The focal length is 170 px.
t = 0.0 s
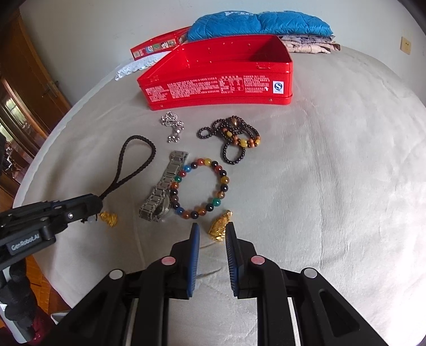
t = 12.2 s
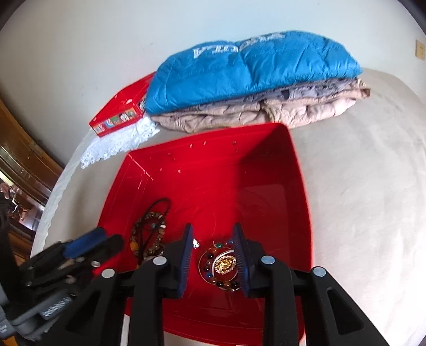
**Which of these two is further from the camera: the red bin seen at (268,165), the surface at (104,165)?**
surface at (104,165)

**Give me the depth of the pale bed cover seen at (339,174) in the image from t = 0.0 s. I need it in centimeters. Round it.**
15

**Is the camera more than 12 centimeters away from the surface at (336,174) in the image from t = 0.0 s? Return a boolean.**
true

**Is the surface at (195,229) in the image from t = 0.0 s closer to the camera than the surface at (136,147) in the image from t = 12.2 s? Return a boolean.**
true

